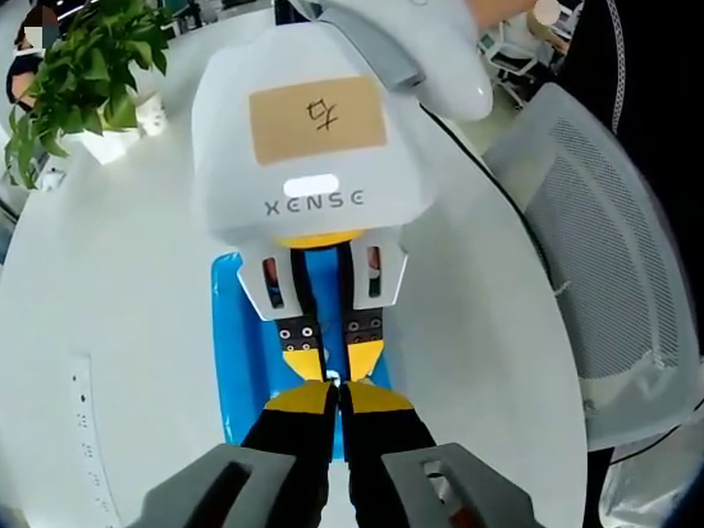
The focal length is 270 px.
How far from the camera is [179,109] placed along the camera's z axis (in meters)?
0.407

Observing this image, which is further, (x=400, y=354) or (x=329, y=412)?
(x=400, y=354)

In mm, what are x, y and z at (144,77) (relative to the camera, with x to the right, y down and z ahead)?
(-717, -658, 557)

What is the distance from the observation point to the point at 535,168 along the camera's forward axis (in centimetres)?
29.1

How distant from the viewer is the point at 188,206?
294 mm

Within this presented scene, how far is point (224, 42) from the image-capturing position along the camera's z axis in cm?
60.8

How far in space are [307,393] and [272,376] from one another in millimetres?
134

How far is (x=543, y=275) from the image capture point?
0.261 meters

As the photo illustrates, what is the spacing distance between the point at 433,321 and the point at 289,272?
0.161 metres

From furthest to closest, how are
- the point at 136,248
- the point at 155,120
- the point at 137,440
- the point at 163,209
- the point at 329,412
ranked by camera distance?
the point at 155,120 → the point at 163,209 → the point at 136,248 → the point at 137,440 → the point at 329,412

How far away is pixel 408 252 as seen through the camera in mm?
271

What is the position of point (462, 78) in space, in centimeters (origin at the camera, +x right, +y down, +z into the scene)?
(2.5, -4.1, 4.6)

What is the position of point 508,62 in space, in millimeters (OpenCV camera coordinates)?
(1182, -1467, 1312)

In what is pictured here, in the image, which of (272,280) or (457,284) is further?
(457,284)

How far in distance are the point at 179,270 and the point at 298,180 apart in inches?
10.94

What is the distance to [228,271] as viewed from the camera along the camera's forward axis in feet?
0.710

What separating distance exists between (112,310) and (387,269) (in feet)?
1.079

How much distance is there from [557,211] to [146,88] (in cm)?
100.4

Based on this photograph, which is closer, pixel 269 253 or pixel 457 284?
pixel 269 253

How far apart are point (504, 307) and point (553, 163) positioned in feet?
0.688

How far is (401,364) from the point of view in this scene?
0.223 metres

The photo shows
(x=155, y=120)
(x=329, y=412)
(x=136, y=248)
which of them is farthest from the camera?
(x=155, y=120)

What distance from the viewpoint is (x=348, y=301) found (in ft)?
0.456
